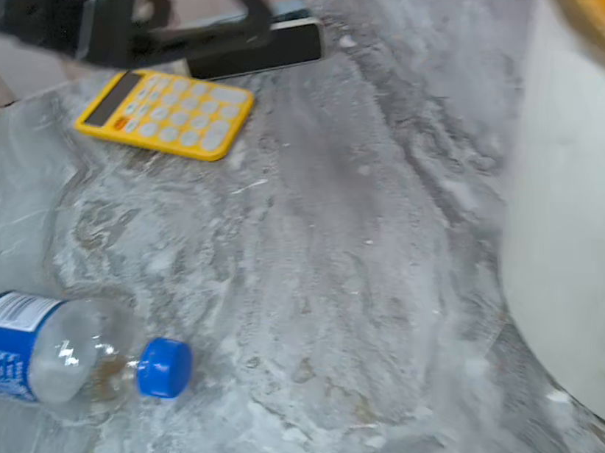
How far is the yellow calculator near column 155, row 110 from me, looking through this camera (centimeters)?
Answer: I'd estimate 44.6 centimeters.
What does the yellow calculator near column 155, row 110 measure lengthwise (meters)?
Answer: Looks like 0.141 meters.
